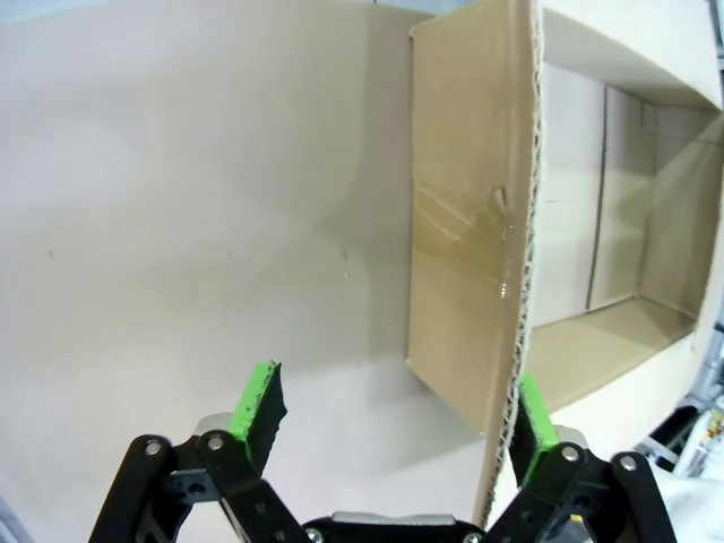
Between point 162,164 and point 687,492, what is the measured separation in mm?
1011

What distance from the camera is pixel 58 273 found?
19.3 cm

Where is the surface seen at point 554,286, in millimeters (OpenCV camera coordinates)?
(169, -5, 348)

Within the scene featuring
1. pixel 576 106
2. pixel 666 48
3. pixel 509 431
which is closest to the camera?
pixel 509 431

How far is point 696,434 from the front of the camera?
180.6cm

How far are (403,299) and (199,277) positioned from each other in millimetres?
151

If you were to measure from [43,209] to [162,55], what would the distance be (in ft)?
0.38

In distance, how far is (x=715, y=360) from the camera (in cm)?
150.3

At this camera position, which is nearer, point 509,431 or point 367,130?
point 509,431

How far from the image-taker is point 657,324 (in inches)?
12.78

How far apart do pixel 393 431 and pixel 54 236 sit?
29.6 cm

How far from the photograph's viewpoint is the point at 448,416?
36.5 cm

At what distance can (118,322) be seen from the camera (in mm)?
218

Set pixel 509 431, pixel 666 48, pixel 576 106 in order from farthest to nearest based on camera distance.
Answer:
pixel 576 106, pixel 666 48, pixel 509 431

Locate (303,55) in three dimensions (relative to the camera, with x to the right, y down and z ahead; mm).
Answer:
(-43, -152, 230)

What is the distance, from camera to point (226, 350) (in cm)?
25.6

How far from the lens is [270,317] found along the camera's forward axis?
26.5cm

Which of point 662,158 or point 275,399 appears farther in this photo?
point 662,158

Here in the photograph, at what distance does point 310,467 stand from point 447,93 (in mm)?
287

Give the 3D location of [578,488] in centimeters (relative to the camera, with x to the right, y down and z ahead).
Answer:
(5.3, 5.0, 8.6)

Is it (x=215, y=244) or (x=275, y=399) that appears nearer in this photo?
(x=275, y=399)

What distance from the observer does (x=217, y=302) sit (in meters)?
0.25

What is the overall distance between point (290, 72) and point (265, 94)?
0.02 meters
